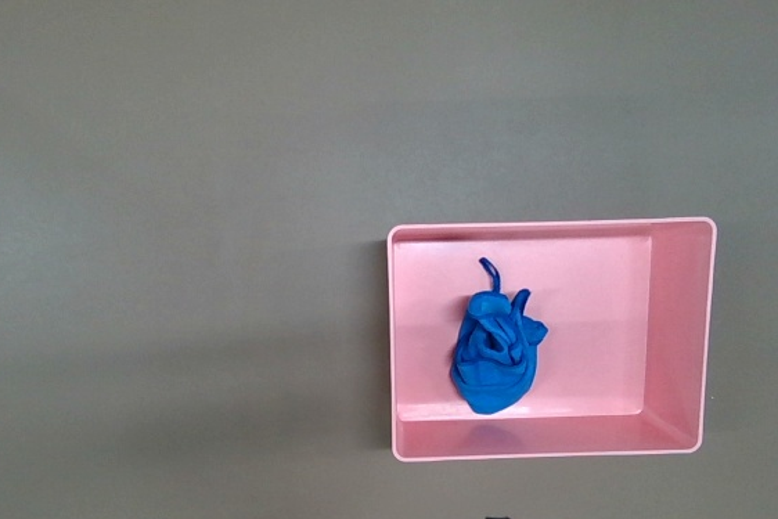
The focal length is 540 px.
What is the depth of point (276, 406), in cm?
65.1
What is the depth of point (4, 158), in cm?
60.7
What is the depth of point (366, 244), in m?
0.619
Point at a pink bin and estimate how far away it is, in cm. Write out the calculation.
Pixel: (622, 289)
Opposite edges: (391, 344), (707, 335)
Size in pixels = √((707 − 391)² + (344 − 335)²) = 316 px
Actual size ≈ 33.4 cm
Distance from the camera = focal length × actual size ÷ size in pixels = 540 × 33.4 ÷ 316 = 57.1 cm
